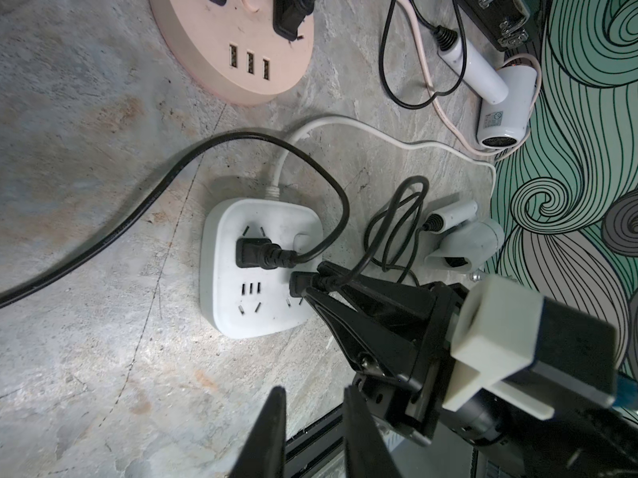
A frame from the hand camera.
**Distance, pixel (528, 321) to pixel (148, 381), in m? Format: JSON**
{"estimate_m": 0.22}

**Need depth of pixel (608, 14) from the camera. Answer in m. Format: JSON**
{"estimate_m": 0.52}

**what depth is pixel (160, 93) at
Answer in m. Format: JSON**
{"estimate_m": 0.17}

**Could you estimate how far pixel (148, 381) is from the camera, in m? Format: JSON**
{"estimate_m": 0.18}

**Is it the case that pixel (528, 321) is closer to the camera than pixel (58, 122)? Format: JSON**
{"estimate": true}

**I'd like the distance from the camera to pixel (545, 300). Answer in m. Format: JSON**
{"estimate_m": 0.11}

**dist pixel (58, 122) to pixel (545, 300), in m? Format: JSON**
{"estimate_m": 0.25}

